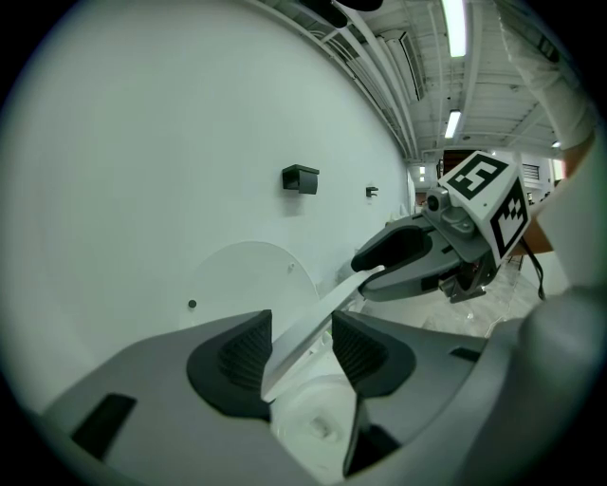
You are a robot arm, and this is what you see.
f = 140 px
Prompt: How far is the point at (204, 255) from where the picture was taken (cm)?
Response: Roughly 47.2cm.

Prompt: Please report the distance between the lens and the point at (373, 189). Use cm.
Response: Roughly 143.4cm.

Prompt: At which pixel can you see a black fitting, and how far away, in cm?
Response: (299, 177), 63.6cm

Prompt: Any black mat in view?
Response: No.

